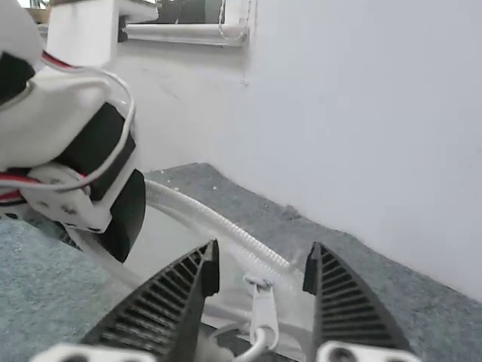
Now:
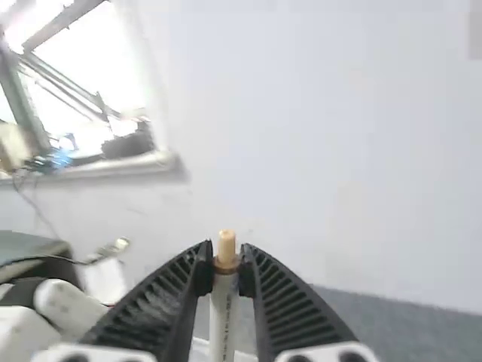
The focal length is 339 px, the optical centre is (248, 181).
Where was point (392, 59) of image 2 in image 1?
out of view
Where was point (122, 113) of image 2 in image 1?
out of view
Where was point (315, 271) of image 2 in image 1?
[362, 236]
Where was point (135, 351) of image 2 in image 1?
on the gripper
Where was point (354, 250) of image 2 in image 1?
[435, 226]
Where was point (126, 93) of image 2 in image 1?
out of view
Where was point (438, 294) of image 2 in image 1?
out of view
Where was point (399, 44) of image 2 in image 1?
out of view
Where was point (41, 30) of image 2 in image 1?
out of view
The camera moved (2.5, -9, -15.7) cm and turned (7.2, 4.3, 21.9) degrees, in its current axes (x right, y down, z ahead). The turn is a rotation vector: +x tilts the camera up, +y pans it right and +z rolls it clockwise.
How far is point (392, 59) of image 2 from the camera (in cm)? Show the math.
In image 1: out of view, so can't triangulate
Estimated depth: about 43.3 cm
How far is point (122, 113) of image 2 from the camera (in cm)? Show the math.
In image 1: out of view, so can't triangulate
Estimated depth: about 98.3 cm
